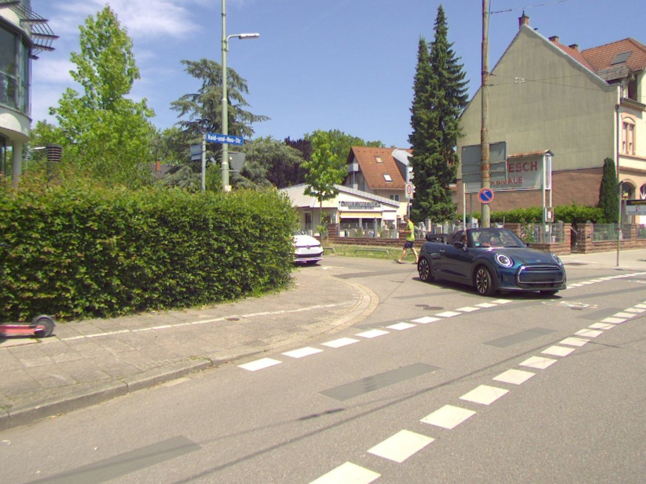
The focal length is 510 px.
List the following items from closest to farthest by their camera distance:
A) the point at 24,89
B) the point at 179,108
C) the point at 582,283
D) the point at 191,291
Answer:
the point at 191,291
the point at 582,283
the point at 24,89
the point at 179,108

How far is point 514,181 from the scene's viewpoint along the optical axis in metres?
25.5

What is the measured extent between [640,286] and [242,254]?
9.56 metres

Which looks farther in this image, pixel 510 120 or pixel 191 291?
pixel 510 120

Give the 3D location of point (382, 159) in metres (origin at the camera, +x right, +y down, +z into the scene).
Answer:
(7.90, -10.90, 70.52)

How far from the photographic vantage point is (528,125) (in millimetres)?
39889

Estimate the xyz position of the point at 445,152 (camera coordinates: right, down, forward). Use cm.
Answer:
(1009, -721, 4359)

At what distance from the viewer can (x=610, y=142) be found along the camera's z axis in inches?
1403

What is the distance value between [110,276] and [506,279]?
7444 mm

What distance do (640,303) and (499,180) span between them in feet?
54.2

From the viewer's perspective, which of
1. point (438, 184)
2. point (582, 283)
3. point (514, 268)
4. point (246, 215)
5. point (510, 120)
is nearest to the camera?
point (246, 215)

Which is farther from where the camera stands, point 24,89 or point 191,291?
point 24,89

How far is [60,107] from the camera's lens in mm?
17034

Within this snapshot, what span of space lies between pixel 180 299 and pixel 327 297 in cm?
287

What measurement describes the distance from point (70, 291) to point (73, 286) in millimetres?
86

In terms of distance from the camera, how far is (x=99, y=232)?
7.35 meters

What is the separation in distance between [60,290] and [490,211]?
125 ft

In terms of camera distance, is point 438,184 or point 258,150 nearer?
point 438,184

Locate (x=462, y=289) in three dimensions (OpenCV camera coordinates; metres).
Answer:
(3.10, 1.00, 11.88)

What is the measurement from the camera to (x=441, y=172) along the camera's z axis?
144 ft

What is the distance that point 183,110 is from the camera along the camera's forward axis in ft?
226

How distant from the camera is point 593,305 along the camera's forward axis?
9.80 m

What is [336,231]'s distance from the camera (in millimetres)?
33174
